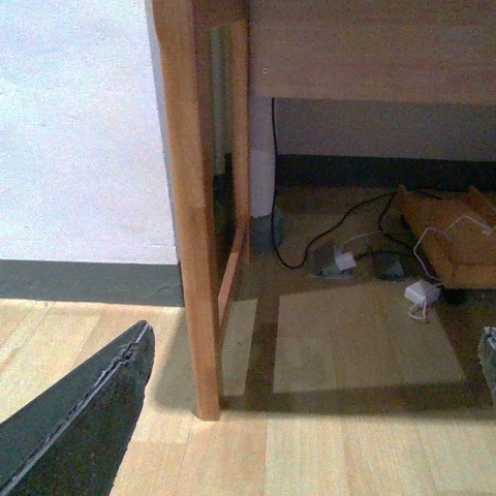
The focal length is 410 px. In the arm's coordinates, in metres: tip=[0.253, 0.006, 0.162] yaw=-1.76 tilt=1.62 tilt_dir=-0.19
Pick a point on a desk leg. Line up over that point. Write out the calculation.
Desk leg: at (192, 207)
Spot straight below the gripper: below the image
Gap right in the image ~ -0.105 m
Gap up in the image ~ 0.360 m
Image right, in the arm's axes = (cos(yaw), sin(yaw)) = (cos(-1.76), sin(-1.76)) = (-0.188, -0.982)
Image up, in the arm's axes = (-sin(yaw), cos(yaw)) = (0.982, -0.188)
Move = gap right * image right + gap up * image up = -0.105 * (-0.188, -0.982) + 0.360 * (0.982, -0.188) = (0.373, 0.035) m
New position = tip + move = (0.253, 0.006) + (0.373, 0.035) = (0.626, 0.041) m
Length of the move = sqrt(0.373**2 + 0.035**2) = 0.375 m
Lined up to begin with (within 0.02 m)? 0.375 >= 0.02, so no
